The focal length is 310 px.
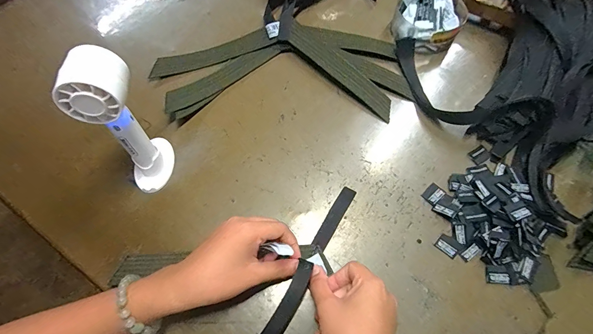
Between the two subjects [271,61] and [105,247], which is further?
[271,61]

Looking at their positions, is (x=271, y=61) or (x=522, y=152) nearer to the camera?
(x=522, y=152)

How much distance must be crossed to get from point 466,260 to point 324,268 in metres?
0.155

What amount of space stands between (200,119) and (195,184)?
93 millimetres

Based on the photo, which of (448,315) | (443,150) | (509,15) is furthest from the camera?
(509,15)

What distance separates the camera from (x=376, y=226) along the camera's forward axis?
0.354m

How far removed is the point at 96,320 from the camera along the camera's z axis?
0.921 ft

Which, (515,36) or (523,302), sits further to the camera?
(515,36)

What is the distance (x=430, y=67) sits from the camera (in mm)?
453

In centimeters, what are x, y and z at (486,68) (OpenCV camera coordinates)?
(27.5, -14.2, 45.0)

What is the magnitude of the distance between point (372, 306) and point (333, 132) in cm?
22.3

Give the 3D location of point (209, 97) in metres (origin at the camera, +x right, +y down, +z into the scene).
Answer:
(-0.120, -0.095, 0.432)

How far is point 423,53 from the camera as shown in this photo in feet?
1.521

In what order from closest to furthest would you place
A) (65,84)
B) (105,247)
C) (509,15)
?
(65,84), (105,247), (509,15)

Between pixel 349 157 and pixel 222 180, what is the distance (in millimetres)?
162

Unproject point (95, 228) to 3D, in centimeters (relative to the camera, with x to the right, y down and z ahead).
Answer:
(-23.5, 7.3, 36.4)

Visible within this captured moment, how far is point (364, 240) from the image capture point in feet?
1.141

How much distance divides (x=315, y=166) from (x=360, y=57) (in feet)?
0.609

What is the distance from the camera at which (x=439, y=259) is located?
33.6 cm

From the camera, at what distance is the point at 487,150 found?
0.390 meters

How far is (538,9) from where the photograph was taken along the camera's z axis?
418mm

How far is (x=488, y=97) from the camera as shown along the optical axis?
0.403 meters

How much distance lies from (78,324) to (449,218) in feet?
1.263
